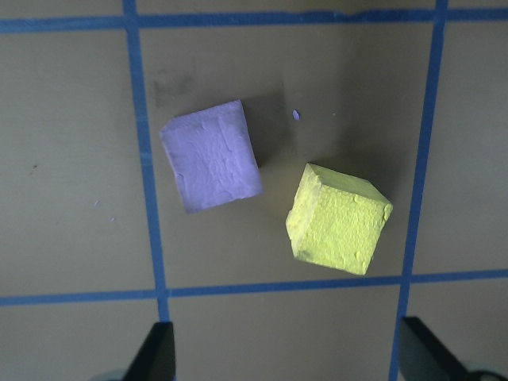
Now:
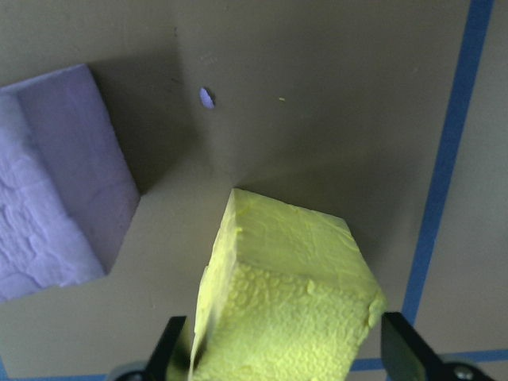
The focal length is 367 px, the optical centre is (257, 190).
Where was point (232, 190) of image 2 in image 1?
[307, 164]
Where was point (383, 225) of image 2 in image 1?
[391, 185]
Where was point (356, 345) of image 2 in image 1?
[379, 230]
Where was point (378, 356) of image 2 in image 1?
[395, 274]
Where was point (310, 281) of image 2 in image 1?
[356, 194]
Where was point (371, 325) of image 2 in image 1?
[385, 219]
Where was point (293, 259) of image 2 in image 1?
[346, 188]
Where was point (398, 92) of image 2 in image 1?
[395, 109]
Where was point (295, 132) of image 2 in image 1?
[341, 132]
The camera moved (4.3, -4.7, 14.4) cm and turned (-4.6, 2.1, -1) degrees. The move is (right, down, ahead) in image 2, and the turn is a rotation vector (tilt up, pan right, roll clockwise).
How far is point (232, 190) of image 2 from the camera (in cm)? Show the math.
Same point in image 1: (307, 164)
Lens distortion: small
With the camera's turn undone = (307, 164) rotated by (4.6, -2.1, 1) degrees = (294, 135)
Disparity in x = 294 - 232 = 62 px
Pixels from centre = 294 - 257 = 37 px
Depth = (focal length * move right - pixels from centre * move ahead) / disparity = (367 * 4.3 - 37 * 14.4) / 62 = (1578.1 - 532.8) / 62 = 1045.3 / 62 = 16.9 cm
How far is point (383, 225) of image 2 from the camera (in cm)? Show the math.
Same point in image 1: (391, 185)
Lens distortion: small
With the camera's turn undone = (391, 185) rotated by (4.6, -2.1, 1) degrees = (377, 158)
Disparity in y = 158 - 225 = -67 px
Pixels from centre = 158 - 190 = -32 px
Depth = (focal length * move down - pixels from centre * move ahead) / disparity = (367 * (-4.7) - (-32) * 14.4) / (-67) = (-1724.9 - (-460.8)) / (-67) = -1264.1 / (-67) = 18.9 cm
